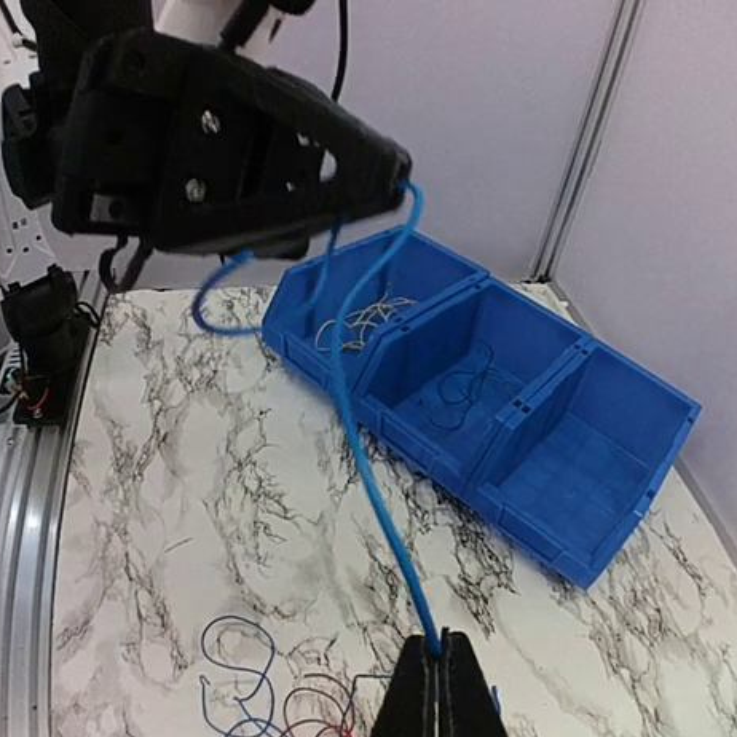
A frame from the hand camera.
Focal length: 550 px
The blue bin @ column 575, row 469 is roughly 15.0 centimetres across.
The camera sees the blue bin @ column 575, row 469 at a depth of 61.5 centimetres.
